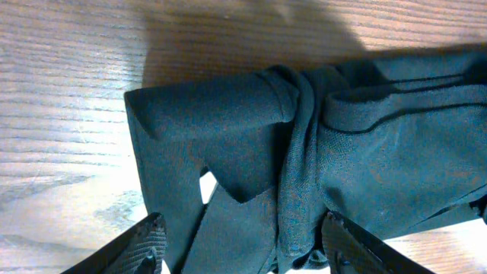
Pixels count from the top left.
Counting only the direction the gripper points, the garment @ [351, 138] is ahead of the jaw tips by 51 millimeters.
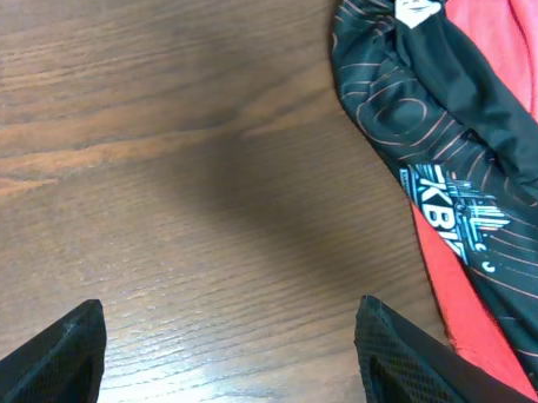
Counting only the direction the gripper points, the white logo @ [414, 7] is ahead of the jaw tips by 234 millimeters.
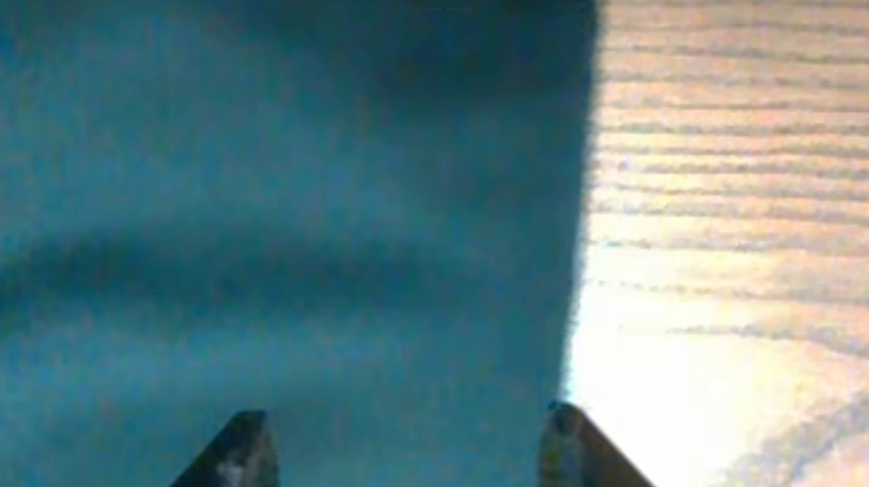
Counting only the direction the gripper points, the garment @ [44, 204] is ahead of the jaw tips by 96 millimeters.
